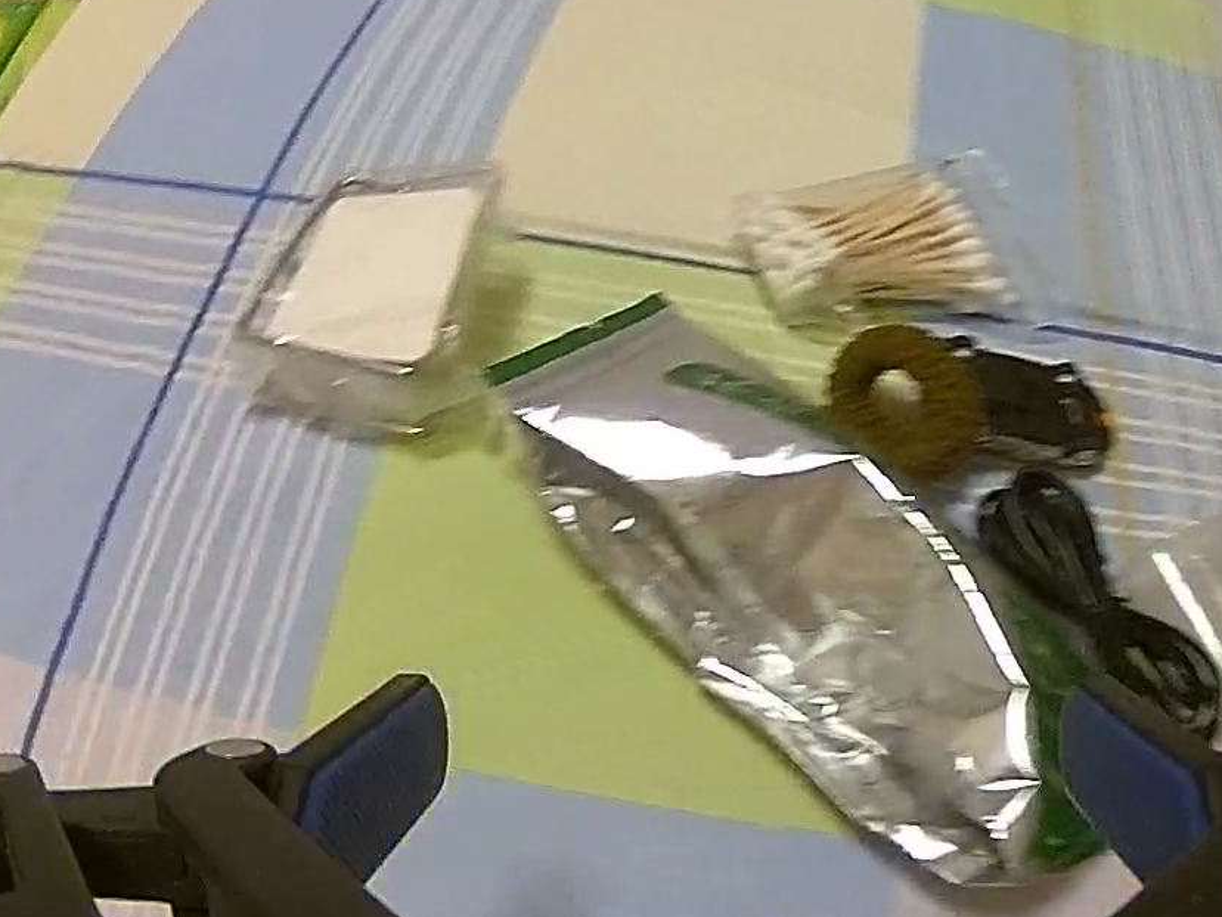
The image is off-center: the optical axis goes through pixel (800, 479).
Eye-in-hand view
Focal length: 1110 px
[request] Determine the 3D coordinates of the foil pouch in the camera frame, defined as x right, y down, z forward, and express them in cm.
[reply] [0.6, 3.3, 26.0]
